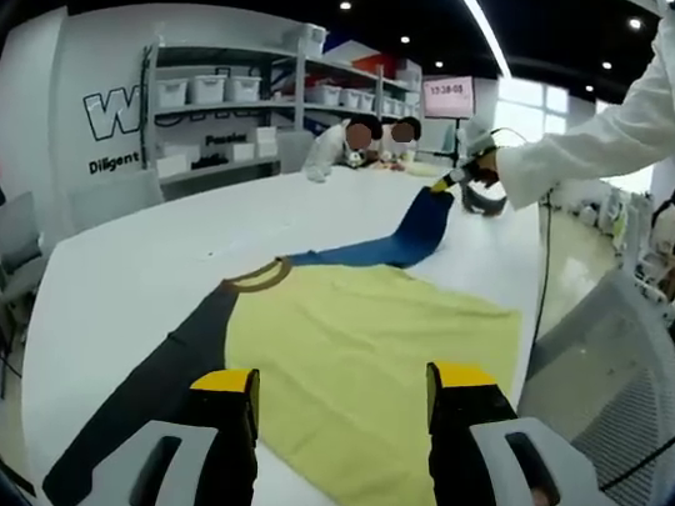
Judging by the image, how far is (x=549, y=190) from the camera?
14.67 inches

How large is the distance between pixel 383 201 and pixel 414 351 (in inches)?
25.87

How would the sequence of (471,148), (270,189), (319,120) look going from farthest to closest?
1. (319,120)
2. (270,189)
3. (471,148)

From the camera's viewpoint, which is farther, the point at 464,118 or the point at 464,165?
the point at 464,118

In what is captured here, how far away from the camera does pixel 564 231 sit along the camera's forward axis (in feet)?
9.419

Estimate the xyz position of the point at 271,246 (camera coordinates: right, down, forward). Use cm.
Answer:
(-14.0, -1.3, 55.6)

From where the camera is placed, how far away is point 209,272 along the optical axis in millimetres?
455

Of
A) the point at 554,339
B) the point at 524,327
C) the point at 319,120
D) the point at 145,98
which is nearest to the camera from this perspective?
the point at 554,339

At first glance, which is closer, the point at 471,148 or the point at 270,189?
the point at 471,148

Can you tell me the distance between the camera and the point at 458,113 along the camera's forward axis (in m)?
1.691

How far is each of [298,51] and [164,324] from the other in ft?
9.223

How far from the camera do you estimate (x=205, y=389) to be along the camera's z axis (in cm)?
8.3

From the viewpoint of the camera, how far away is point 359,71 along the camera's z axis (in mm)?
2838

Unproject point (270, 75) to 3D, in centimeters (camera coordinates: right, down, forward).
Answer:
(-82.5, -212.6, 260.4)

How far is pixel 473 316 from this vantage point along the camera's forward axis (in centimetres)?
35.5

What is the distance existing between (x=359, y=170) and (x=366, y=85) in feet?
9.778

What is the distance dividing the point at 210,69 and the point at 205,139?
78.4cm

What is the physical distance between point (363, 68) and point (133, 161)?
12.539 ft

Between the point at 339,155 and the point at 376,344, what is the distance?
1.667m

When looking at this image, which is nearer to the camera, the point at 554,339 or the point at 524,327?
the point at 554,339

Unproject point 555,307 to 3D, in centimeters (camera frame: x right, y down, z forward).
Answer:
(163.1, 42.4, 146.1)

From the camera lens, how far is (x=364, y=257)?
20.25 inches

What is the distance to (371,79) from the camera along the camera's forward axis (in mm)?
3141
